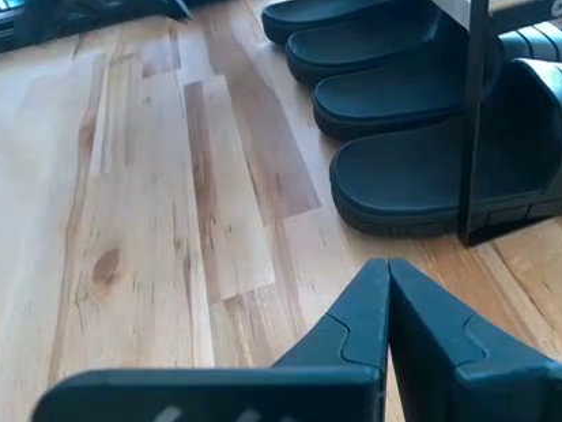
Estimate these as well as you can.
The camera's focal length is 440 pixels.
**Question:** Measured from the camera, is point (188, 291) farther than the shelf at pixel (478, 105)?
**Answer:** yep

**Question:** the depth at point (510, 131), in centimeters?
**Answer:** around 28.4 cm

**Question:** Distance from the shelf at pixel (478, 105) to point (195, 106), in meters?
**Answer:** around 0.299 m

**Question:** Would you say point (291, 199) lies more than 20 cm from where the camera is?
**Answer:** yep

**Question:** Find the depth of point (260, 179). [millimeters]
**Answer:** around 346 mm

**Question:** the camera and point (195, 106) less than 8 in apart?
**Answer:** nope

